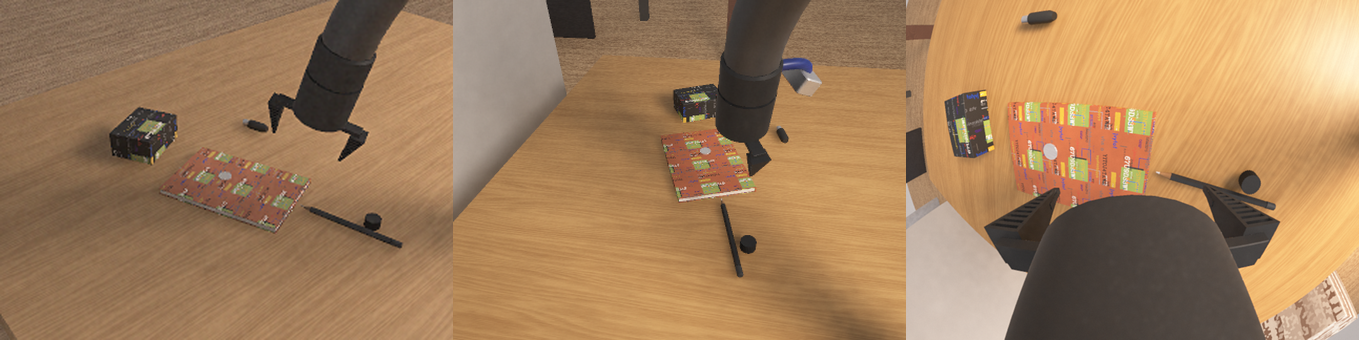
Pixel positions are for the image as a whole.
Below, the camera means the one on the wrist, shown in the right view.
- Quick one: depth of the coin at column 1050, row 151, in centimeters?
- 22.0 cm
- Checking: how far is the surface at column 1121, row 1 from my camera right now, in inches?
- 5.8 in
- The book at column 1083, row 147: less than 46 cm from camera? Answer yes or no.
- Yes
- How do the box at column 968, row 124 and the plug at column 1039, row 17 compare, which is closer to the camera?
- The plug
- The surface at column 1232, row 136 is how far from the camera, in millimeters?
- 177 mm
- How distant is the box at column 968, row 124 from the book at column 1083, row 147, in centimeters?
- 17.8 cm
